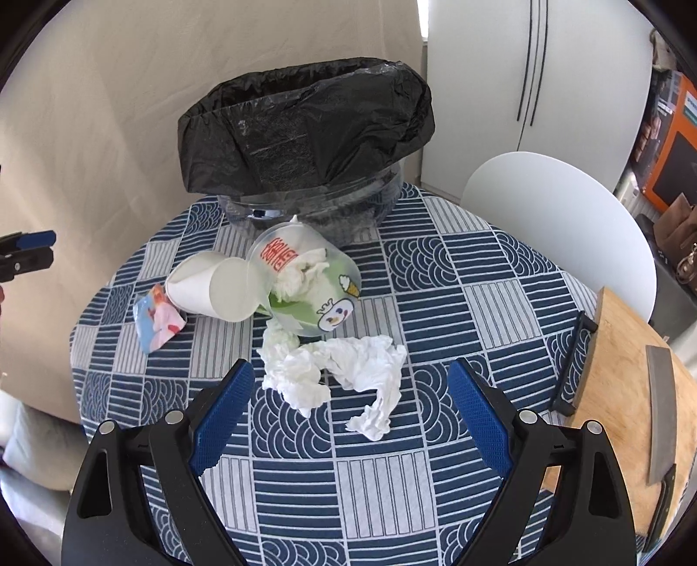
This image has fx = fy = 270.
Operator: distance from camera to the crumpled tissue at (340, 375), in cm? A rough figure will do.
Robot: 21 centimetres
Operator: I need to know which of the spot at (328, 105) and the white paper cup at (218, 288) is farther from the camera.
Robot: The white paper cup at (218, 288)
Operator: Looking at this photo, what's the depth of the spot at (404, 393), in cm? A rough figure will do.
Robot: 21 centimetres
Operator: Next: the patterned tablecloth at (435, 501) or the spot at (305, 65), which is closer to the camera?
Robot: The patterned tablecloth at (435, 501)
